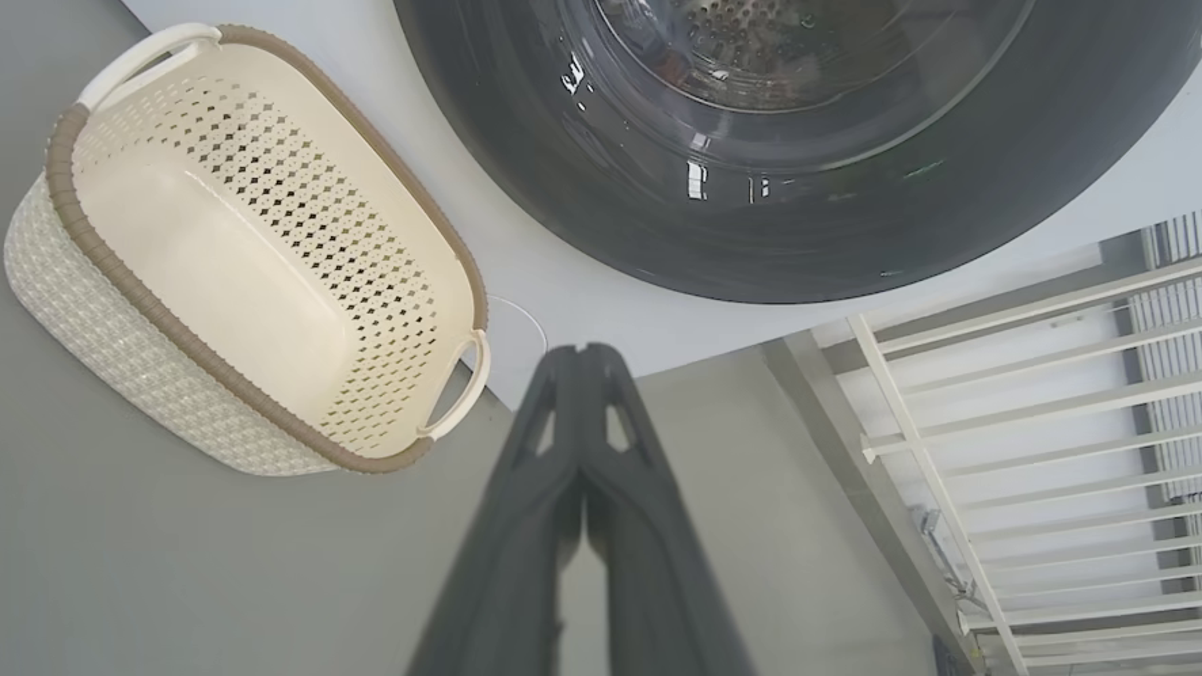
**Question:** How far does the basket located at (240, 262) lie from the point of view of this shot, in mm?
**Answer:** ~517 millimetres.

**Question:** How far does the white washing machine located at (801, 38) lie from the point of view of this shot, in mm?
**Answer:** ~442 millimetres.

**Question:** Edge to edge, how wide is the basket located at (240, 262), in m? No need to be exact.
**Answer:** ~0.28 metres.

